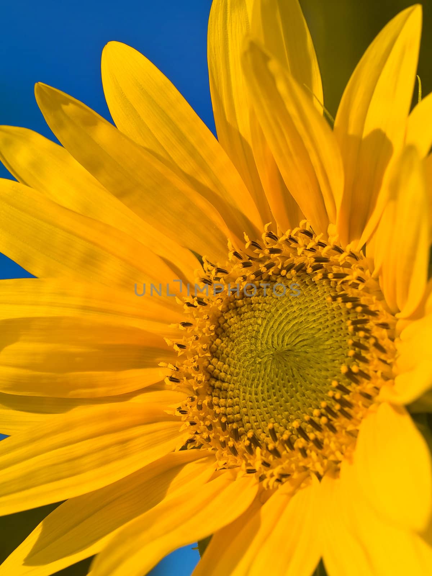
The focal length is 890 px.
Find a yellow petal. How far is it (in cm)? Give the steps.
Pixel: (376, 117)
Edges: (344, 241), (405, 10)
Apparent size = sqrt((405 - 344)**2 + (241 - 10)**2) = 239 px
Actual size ~ 6.1 cm
Distance from the camera = focal length * actual size / apparent size = 890 * 6.1 / 239 = 22.7 cm
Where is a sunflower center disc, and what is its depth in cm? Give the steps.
Pixel: (282, 356)
Edges: (250, 472), (316, 237)
Apparent size = sqrt((316 - 250)**2 + (472 - 237)**2) = 244 px
Actual size ~ 7.2 cm
Distance from the camera = focal length * actual size / apparent size = 890 * 7.2 / 244 = 26.3 cm
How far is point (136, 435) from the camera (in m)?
0.269
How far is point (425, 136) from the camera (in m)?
0.209
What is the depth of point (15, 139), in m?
0.267
